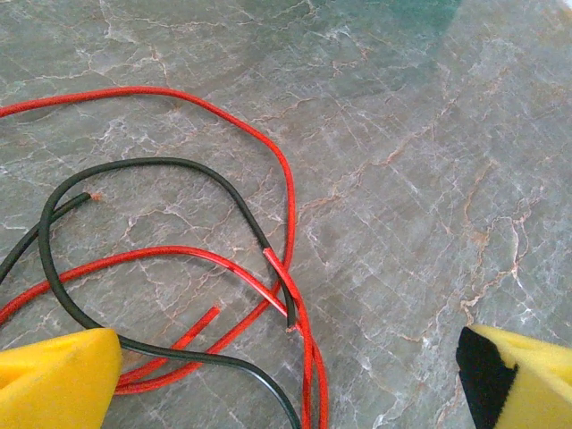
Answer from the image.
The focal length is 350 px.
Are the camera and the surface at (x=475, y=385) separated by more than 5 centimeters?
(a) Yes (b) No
(a) Yes

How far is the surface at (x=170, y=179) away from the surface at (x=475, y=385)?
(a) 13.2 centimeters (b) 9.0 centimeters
(a) 13.2 centimeters

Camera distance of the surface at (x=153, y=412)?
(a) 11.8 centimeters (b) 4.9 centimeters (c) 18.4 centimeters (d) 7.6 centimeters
(a) 11.8 centimeters

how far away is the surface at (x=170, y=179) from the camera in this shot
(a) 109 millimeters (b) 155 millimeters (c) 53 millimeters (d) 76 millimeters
(b) 155 millimeters

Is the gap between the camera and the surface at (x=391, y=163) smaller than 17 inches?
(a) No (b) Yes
(b) Yes

